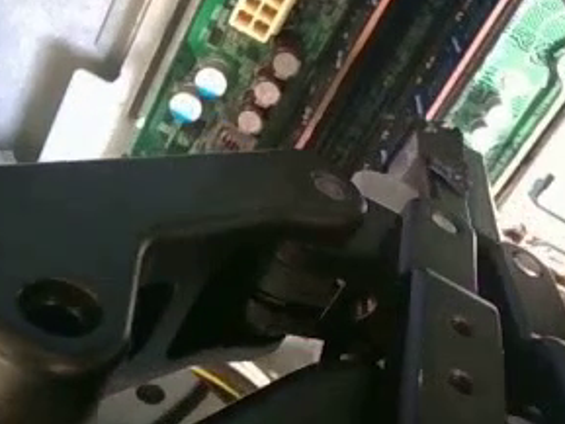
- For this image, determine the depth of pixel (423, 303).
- About 9.1 centimetres.
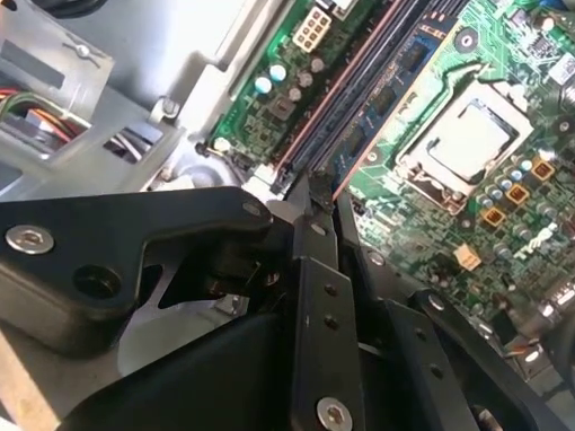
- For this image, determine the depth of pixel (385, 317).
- About 9.5 centimetres.
